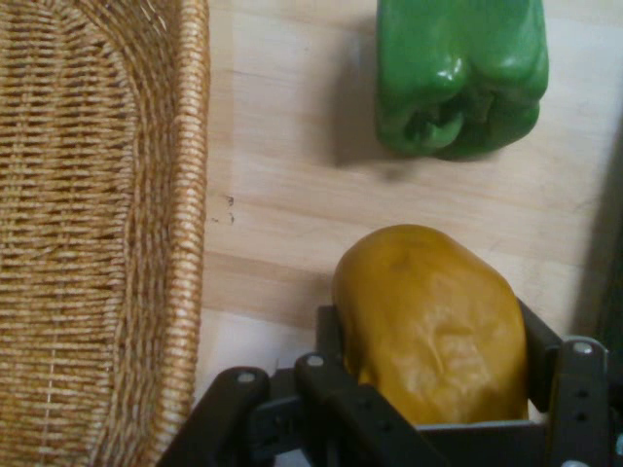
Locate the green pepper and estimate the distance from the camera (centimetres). (458, 72), 20.5 centimetres
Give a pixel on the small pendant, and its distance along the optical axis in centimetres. I don't see the small pendant anywhere in the frame.
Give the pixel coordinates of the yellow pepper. (432, 321)
